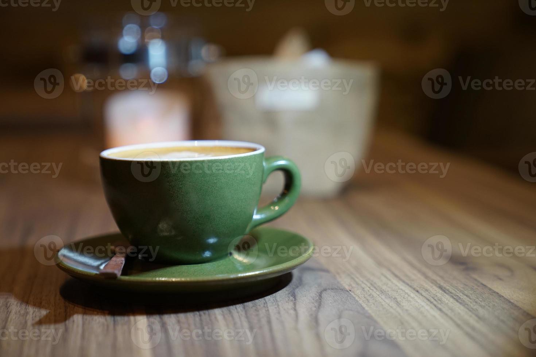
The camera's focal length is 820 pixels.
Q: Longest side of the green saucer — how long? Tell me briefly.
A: Around 5.7 inches long.
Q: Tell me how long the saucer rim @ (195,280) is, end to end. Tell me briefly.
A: That's around 5.5 inches.
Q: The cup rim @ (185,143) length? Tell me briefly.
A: I'd say 4.1 inches.
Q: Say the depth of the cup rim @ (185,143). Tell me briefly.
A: Depth: 20.9 inches.
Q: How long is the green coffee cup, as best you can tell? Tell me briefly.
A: Best guess, 4.4 inches.
